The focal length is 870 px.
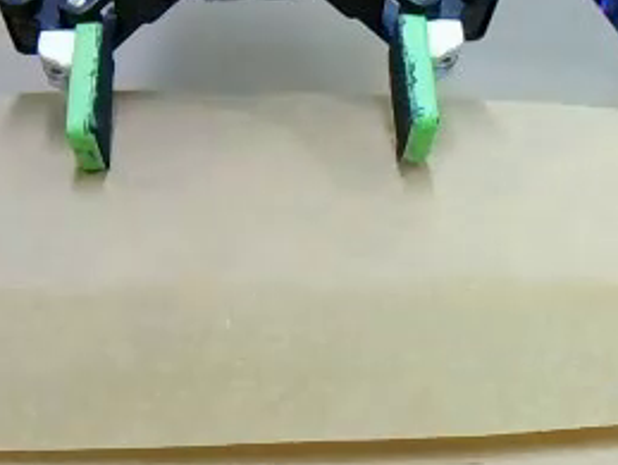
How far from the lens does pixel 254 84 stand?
489 mm

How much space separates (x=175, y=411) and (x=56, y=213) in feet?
0.248

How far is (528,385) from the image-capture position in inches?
7.37

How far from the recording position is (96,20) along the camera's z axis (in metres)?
0.241

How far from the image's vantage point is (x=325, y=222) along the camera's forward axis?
0.228 metres

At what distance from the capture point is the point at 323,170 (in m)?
0.246

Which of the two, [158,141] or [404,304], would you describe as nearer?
[404,304]

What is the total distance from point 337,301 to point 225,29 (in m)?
0.372

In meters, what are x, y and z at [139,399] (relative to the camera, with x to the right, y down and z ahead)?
(-0.037, 0.035, 0.181)

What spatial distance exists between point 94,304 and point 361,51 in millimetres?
360

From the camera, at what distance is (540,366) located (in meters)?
0.192

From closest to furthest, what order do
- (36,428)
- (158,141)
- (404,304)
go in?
(36,428) → (404,304) → (158,141)

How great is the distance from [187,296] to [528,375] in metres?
0.082

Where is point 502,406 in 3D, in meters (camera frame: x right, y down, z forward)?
(0.042, 0.038, 0.183)

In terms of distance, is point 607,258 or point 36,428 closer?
point 36,428

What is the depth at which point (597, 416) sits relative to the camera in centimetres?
18.1

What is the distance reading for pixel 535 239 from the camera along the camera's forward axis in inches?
8.95

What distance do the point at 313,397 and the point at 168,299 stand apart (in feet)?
0.147

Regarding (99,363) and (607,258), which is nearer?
(99,363)

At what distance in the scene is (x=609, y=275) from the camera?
21.7 cm

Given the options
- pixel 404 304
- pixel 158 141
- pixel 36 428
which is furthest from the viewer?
pixel 158 141

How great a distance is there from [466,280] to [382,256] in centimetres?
2.2

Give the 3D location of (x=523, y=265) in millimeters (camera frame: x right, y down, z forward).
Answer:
(55, 8, 218)
